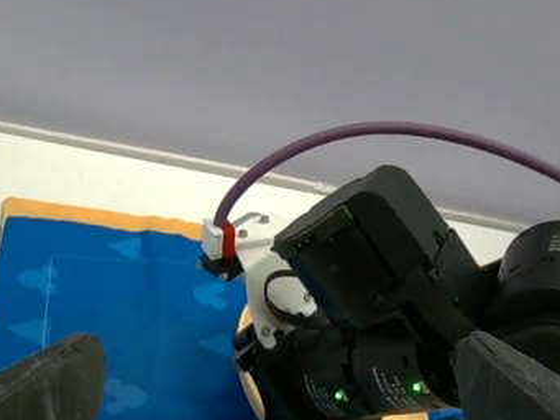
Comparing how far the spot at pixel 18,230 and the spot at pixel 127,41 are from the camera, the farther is the spot at pixel 127,41.
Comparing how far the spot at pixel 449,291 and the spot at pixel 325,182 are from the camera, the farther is the spot at pixel 325,182.
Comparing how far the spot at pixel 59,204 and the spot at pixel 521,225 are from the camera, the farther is the spot at pixel 521,225.
